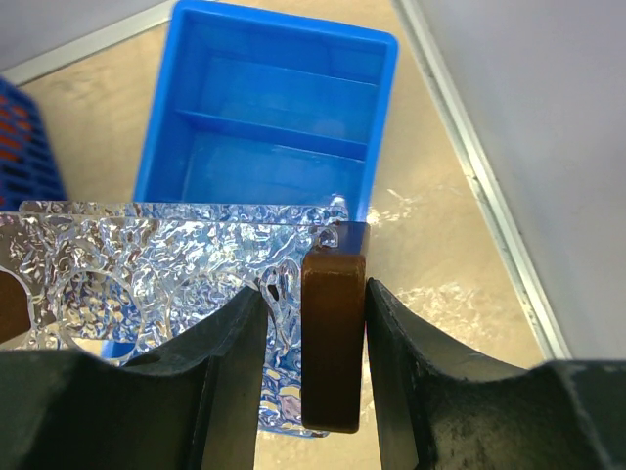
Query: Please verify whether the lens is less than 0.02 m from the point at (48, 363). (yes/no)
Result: No
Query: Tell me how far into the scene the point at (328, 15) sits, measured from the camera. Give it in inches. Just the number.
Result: 16
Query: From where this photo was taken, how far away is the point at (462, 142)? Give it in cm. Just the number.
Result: 42
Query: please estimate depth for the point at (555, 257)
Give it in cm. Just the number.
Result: 39
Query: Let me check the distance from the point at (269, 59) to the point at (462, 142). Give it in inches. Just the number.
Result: 9
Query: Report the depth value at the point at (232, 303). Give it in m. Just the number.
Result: 0.11
